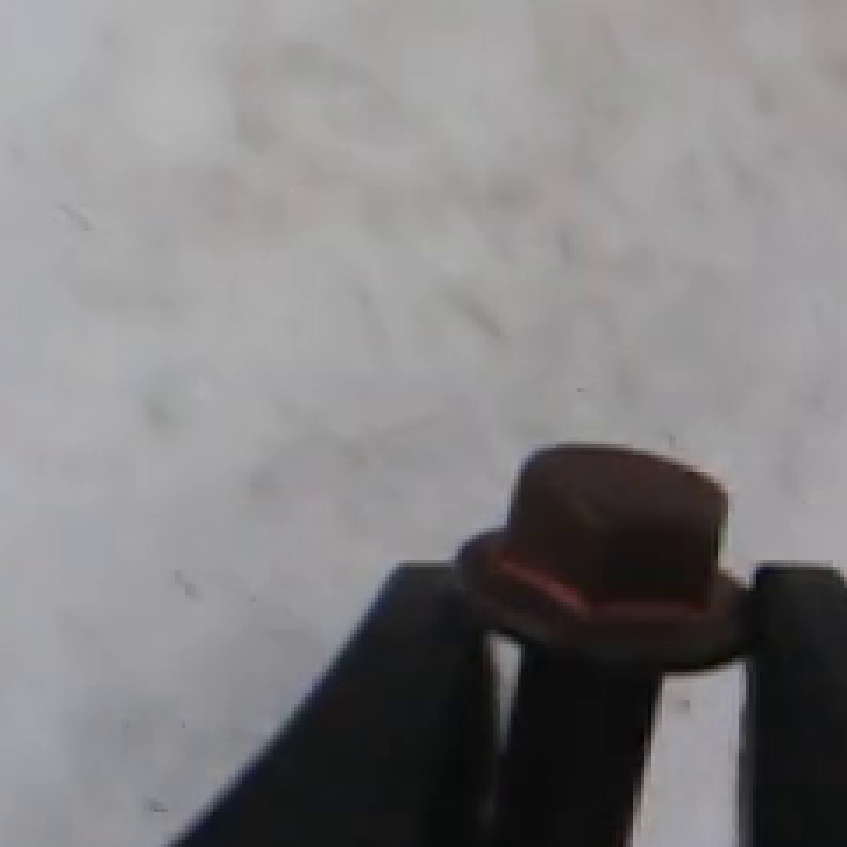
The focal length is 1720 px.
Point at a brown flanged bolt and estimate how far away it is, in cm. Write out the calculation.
Location: (603, 575)
Endpoints: (505, 531), (734, 582)
Span in pixels = √((734 - 505)² + (582 - 531)²) = 235 px
True span ≈ 1.5 cm
Depth = focal length × true span / span in pixels = 1720 × 1.5 / 235 = 11.0 cm
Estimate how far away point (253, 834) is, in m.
0.081
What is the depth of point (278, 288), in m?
0.274
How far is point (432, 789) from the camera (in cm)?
8.8
